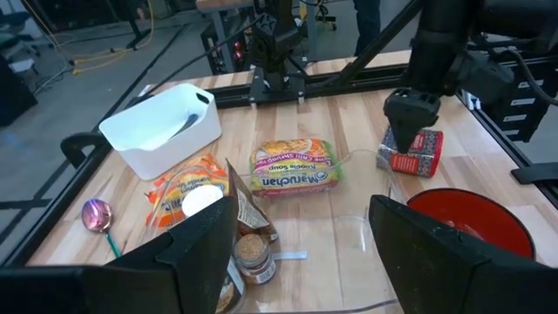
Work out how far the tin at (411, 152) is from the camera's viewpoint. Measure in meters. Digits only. 0.409
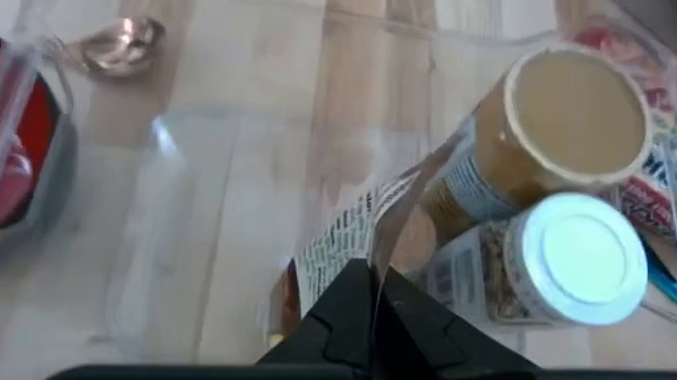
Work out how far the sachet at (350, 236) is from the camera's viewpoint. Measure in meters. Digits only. 0.128
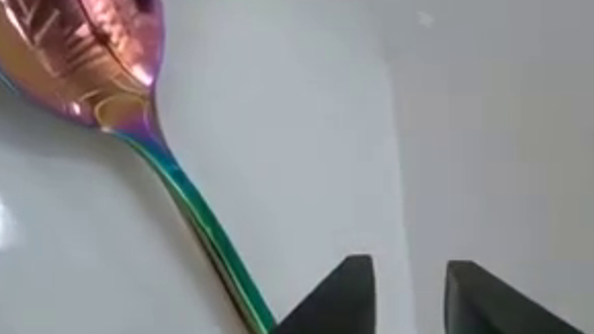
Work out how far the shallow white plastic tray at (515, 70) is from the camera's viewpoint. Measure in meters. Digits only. 0.160
